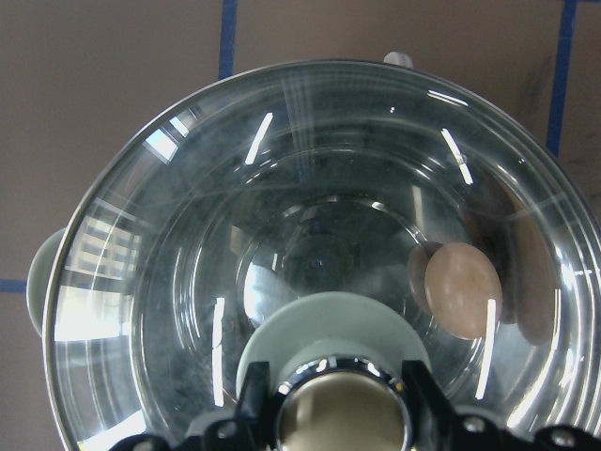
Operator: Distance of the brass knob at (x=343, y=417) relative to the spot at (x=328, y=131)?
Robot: 138 millimeters.
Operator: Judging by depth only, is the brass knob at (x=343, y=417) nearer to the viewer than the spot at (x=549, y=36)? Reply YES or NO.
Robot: YES.
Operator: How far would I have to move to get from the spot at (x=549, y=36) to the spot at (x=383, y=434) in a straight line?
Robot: 306 millimeters.
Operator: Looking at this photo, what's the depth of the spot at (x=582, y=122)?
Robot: 313 millimeters.
